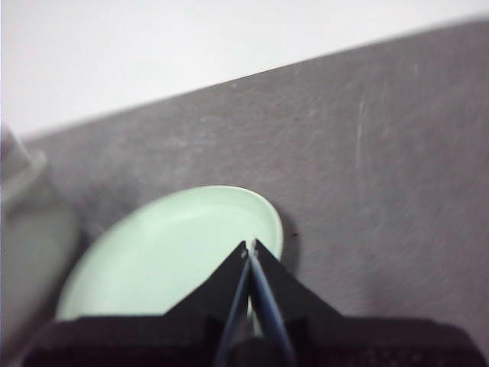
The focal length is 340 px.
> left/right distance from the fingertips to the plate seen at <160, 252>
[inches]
Left 3.5 inches.
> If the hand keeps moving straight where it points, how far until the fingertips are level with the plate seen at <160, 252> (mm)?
180 millimetres.
